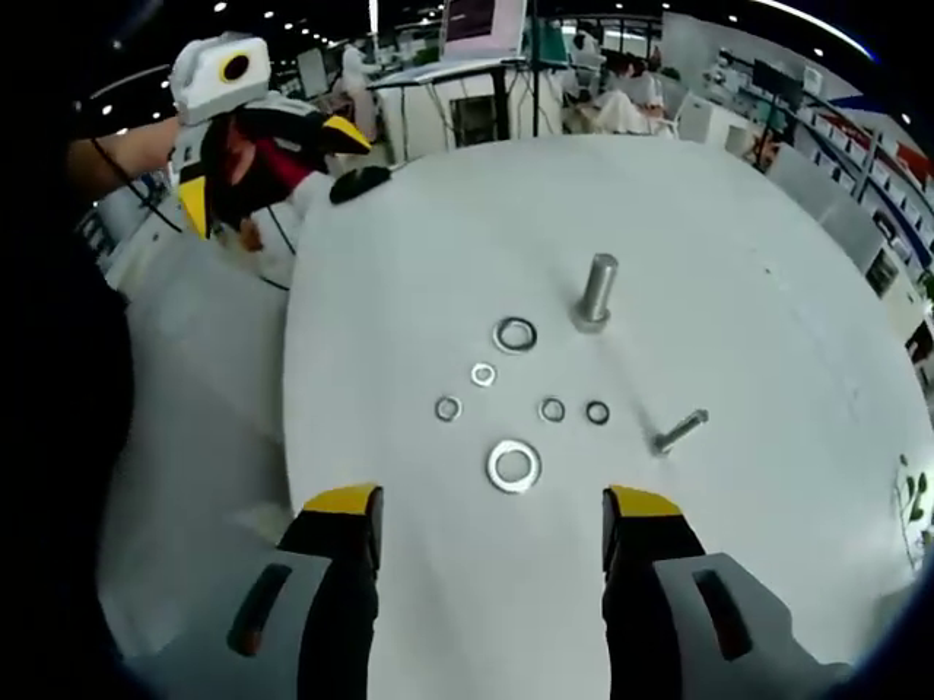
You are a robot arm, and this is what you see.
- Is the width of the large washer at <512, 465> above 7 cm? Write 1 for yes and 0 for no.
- 0
